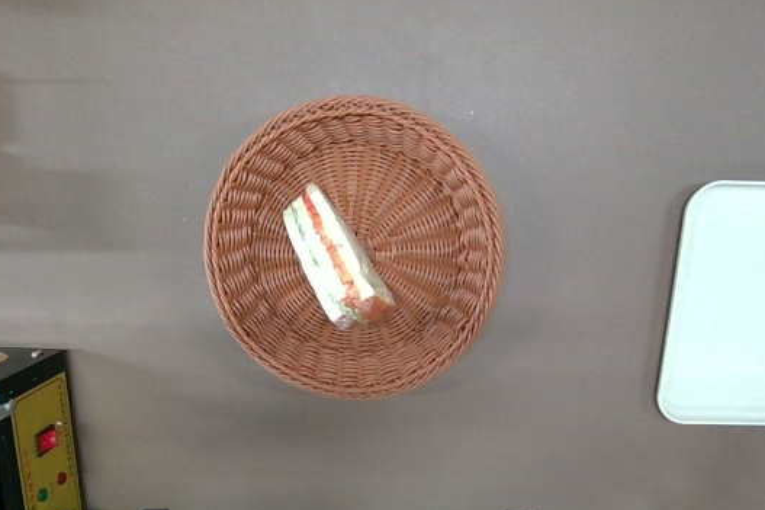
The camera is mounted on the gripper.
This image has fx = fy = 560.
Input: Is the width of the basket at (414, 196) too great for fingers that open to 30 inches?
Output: nope
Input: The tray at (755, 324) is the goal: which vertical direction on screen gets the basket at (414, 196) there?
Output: down
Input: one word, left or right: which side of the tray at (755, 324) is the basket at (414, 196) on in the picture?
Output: left
